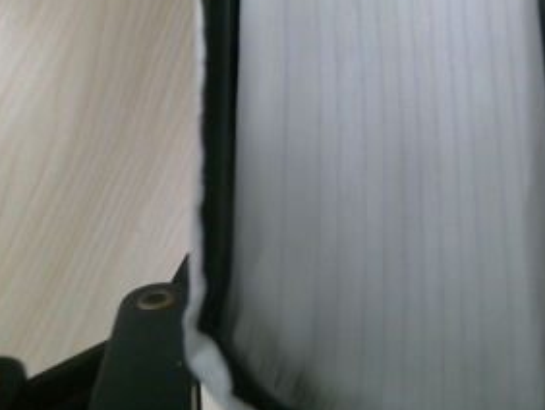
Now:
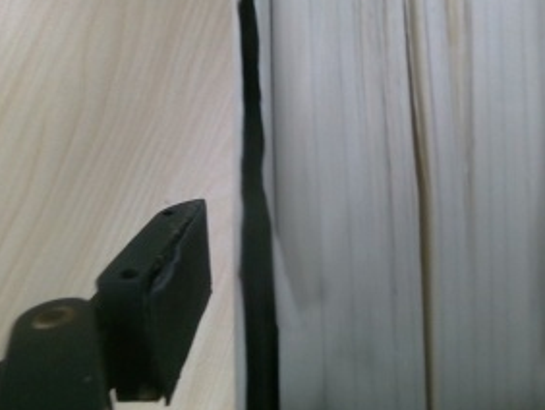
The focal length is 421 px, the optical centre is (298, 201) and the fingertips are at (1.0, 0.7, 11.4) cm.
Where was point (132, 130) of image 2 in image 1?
[104, 160]
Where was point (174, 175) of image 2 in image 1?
[147, 203]
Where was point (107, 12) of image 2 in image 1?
[81, 51]
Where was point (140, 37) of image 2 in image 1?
[112, 72]
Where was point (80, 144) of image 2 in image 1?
[51, 176]
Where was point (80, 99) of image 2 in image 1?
[52, 133]
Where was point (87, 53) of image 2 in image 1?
[61, 89]
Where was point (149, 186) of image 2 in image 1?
[121, 215]
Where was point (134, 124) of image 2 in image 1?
[106, 155]
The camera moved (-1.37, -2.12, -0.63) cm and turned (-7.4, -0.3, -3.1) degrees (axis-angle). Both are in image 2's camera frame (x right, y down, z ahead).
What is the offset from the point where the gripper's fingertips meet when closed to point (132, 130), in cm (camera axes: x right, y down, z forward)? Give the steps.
Same point in image 1: (104, 160)
Lens distortion: small
Without the rotation = (104, 160) rotated by (7.4, 0.3, 3.1) degrees = (106, 94)
Parallax in y = 94 - 130 = -36 px
Pixels from centre = 94 - 201 = -107 px
Depth = (focal length × move down - pixels from centre × move ahead) / parallax = (421 × (-2.12) - (-107) × (-0.63)) / (-36) = (-892.52 - 67.41) / (-36) = -959.93 / (-36) = 26.7 cm
Right of the camera = (x - centre x) × depth / focal length = (132 - 298) × 26.7 / 421 = -10.5 cm
Down from the camera = (y - centre y) × depth / focal length = (130 - 201) × 26.7 / 421 = -4.5 cm
Offset = (right, down, depth) - fingertips = (-10.5, -4.5, 26.7) - (1.0, 0.7, 11.4) = (-11.5, -5.2, 15.3) cm
Between the fingers? no
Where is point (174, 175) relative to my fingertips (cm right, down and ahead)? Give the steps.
Same point in image 1: (147, 203)
Lens distortion: small
Without the rotation = (147, 203) rotated by (7.4, 0.3, 3.1) degrees = (150, 140)
Parallax in y = 140 - 175 = -35 px
Pixels from centre = 140 - 201 = -61 px
Depth = (focal length × move down - pixels from centre × move ahead) / parallax = (421 × (-2.12) - (-61) × (-0.63)) / (-35) = (-892.52 - 38.43) / (-35) = -930.95 / (-35) = 26.6 cm
Right of the camera = (x - centre x) × depth / focal length = (174 - 298) × 26.6 / 421 = -7.8 cm
Down from the camera = (y - centre y) × depth / focal length = (175 - 201) × 26.6 / 421 = -1.6 cm
Offset = (right, down, depth) - fingertips = (-7.8, -1.6, 26.6) - (1.0, 0.7, 11.4) = (-8.8, -2.3, 15.2) cm
Between the fingers? no
